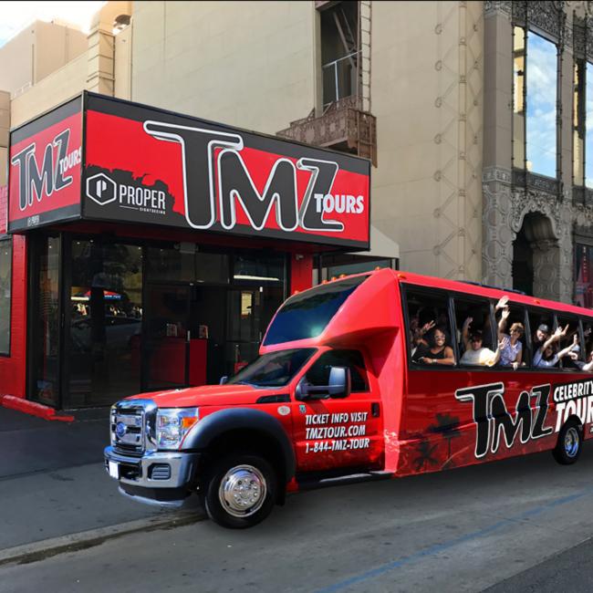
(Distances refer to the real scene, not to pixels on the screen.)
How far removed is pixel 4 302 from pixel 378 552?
10.00 metres

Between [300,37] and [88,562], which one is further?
[300,37]

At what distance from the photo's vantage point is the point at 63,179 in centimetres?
970

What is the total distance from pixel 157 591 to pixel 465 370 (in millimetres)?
4237

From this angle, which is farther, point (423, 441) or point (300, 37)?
point (300, 37)

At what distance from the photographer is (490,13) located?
711 inches

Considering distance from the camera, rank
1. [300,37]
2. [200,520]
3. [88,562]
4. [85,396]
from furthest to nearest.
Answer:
[300,37]
[85,396]
[200,520]
[88,562]

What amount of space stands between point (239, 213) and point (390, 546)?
695cm

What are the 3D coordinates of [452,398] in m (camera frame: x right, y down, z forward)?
(1.72, 1.13, 7.11)

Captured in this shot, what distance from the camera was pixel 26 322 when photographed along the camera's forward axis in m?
11.5

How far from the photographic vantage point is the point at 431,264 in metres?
17.8

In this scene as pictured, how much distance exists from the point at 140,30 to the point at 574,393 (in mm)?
7468

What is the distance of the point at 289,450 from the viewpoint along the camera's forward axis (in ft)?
19.0

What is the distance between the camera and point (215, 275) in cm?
1248

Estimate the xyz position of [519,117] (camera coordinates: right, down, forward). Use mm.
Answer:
(6565, -5276, 18875)

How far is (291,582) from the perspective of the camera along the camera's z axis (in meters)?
4.61

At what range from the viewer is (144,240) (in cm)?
1155

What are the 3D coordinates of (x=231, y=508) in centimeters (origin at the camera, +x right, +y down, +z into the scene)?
(-57, 186, 561)

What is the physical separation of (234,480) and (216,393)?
0.77 meters

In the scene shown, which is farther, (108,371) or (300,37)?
(300,37)

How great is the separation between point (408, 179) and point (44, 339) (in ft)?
37.2

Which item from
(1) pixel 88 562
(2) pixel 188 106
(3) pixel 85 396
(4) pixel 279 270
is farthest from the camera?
(2) pixel 188 106

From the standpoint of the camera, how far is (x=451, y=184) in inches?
693
